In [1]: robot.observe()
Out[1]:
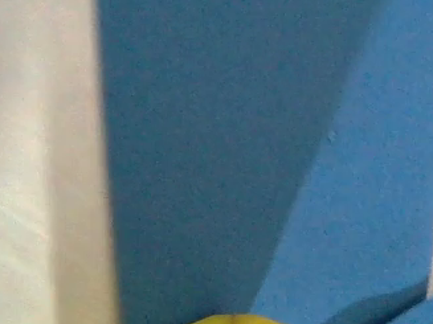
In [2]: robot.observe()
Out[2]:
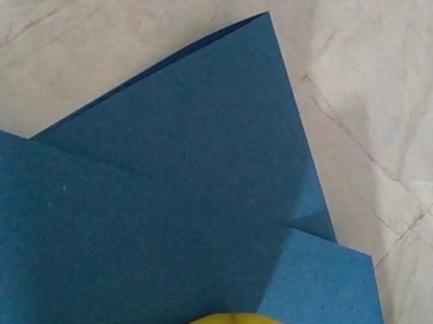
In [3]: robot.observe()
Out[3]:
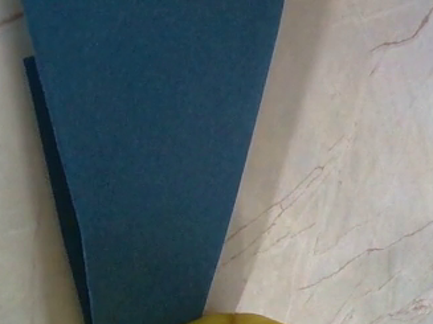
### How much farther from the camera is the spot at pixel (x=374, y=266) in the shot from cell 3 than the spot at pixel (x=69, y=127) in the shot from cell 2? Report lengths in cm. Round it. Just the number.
6

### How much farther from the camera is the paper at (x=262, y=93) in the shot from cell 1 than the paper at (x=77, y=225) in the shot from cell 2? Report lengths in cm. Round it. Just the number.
2

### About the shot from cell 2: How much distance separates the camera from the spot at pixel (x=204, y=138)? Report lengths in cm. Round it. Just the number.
8

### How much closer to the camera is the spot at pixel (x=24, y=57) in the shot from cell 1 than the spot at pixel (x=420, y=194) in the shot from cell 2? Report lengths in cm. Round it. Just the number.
7

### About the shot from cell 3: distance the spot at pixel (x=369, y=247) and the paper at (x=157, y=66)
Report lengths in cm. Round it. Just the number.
8

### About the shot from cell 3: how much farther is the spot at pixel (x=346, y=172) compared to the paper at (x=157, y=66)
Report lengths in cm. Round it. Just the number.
4

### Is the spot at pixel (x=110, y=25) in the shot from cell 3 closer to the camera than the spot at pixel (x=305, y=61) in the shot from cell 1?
Yes

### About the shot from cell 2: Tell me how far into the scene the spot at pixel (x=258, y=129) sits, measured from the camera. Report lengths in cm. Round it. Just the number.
9

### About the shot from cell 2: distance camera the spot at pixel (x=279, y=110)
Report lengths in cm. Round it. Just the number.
9

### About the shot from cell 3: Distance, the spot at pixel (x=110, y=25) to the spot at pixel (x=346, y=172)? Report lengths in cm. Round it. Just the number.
7

